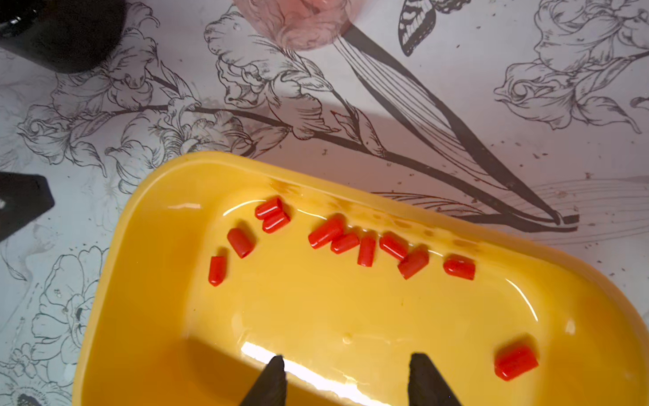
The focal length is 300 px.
### Which is the closer of the two, the point at column 88, row 294 or the point at column 576, row 392?
The point at column 576, row 392

### Need the closer of the point at column 133, row 183 and the point at column 340, row 76 to the camera.
The point at column 340, row 76

### how far is the point at column 88, row 294 from the point at column 576, row 392 in real life
32.1 centimeters

### Using depth, how far is the point at column 40, row 54 from the point at column 24, row 46?
0.9 centimeters

### Find the depth of the point at column 40, row 54.
22.9 centimeters

### What's the depth of the point at column 224, row 119 in this frame?
22.5 centimeters

